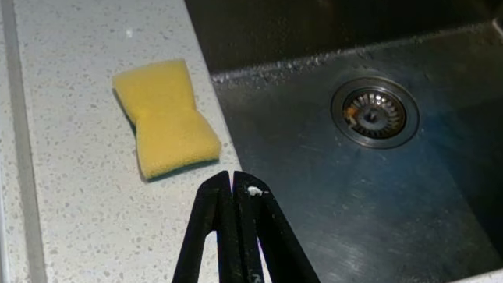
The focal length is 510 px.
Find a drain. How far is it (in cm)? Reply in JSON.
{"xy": [376, 114], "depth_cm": 68.6}
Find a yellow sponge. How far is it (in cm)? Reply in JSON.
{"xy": [175, 136], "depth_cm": 40.1}
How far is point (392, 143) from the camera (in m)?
0.666
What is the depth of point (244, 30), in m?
0.668
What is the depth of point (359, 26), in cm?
70.3
